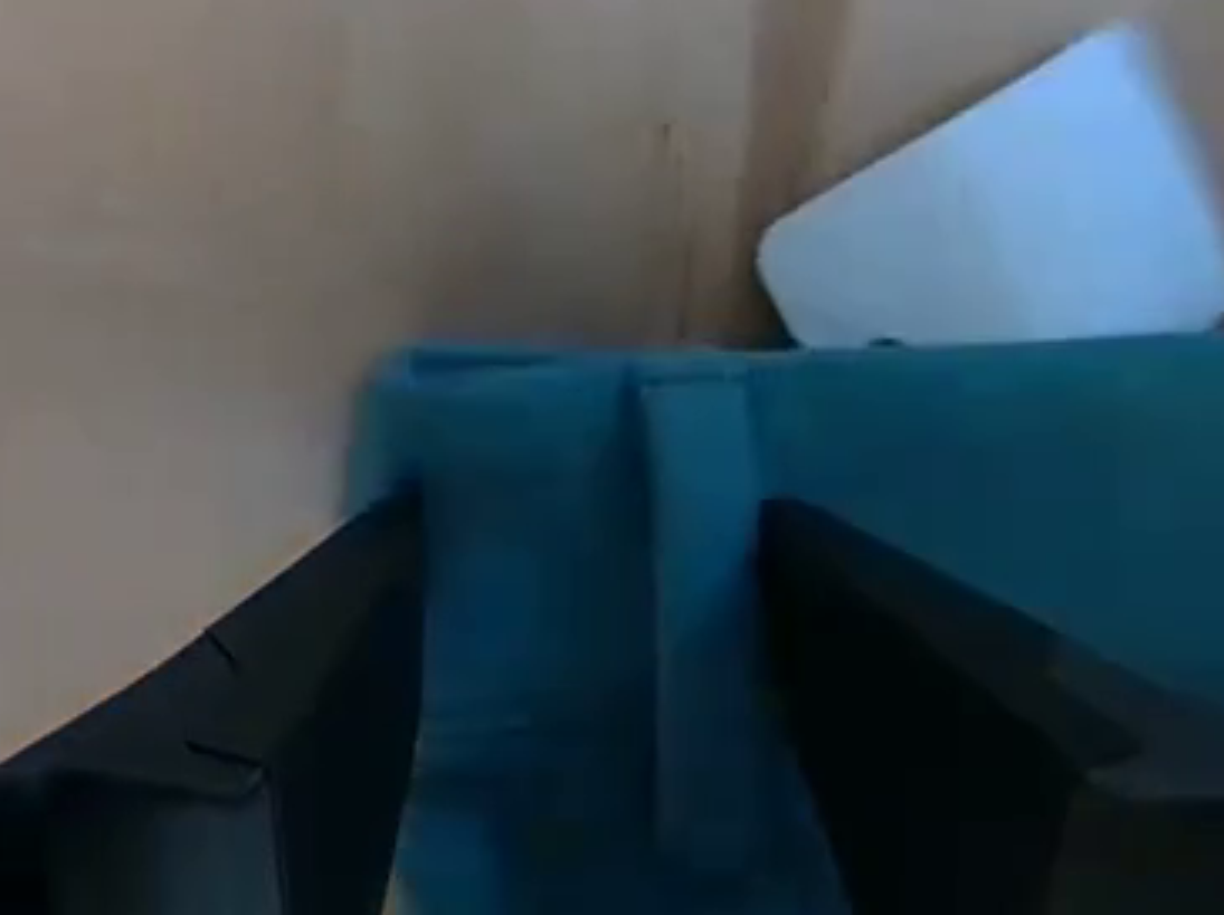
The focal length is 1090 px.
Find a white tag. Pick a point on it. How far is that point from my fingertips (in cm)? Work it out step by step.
Where the fingertips would meet: at (600, 540), depth ≈ 10.9 cm
White tag: at (1007, 202), depth ≈ 11.6 cm
Forward = object depth − fingertip depth = 11.6 − 10.9 = 0.7 cm
Right of the fingertips ≈ 4.4 cm
Down from the fingertips ≈ -3.5 cm
Straight-line distance = √(forward² + right² + down²) = √(0.7² + 4.4² + (-3.5)²) = 5.7 cm
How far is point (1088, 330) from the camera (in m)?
0.118
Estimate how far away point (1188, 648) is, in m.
0.105
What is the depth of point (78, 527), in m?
0.125
